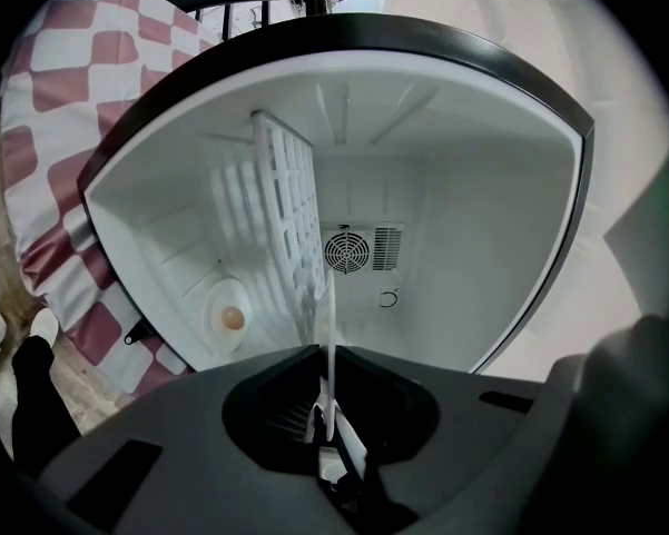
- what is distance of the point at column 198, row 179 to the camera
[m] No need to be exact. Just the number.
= 0.21
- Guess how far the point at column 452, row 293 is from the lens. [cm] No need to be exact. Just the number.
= 19
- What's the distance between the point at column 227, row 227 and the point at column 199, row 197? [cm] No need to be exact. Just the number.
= 8
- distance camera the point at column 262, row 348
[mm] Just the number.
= 318
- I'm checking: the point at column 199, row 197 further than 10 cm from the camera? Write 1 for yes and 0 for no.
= 1
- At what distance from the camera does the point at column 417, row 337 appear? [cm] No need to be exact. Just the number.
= 28
